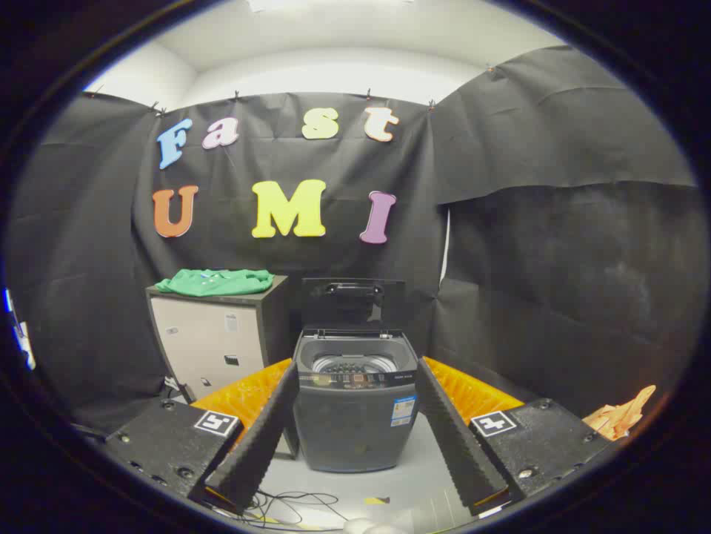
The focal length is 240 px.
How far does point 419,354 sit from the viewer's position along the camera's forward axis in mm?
1226

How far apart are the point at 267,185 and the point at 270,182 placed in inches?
0.84

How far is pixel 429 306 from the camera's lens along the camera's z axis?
3.939 feet

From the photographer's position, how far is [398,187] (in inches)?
45.02

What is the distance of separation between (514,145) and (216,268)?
1.446 meters

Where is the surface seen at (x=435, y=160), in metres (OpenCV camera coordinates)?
(0.412, -0.640, 1.082)

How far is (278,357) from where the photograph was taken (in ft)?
2.371

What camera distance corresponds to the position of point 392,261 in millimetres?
1231

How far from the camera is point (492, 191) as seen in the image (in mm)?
762

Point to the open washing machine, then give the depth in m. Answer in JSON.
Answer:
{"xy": [355, 404], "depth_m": 0.526}

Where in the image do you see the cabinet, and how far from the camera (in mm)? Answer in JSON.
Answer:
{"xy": [214, 341], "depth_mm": 546}

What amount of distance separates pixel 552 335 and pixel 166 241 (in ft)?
6.057

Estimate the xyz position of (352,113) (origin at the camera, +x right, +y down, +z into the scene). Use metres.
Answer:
(-0.024, -0.938, 1.019)

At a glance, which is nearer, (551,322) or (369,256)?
(551,322)

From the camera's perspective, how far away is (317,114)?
99.6 cm

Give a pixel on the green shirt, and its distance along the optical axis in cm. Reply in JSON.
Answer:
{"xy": [215, 282], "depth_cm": 59.4}

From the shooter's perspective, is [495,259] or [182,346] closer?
[182,346]

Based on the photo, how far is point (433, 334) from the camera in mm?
1170

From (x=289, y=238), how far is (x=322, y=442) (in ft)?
3.270

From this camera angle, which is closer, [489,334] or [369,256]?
[489,334]
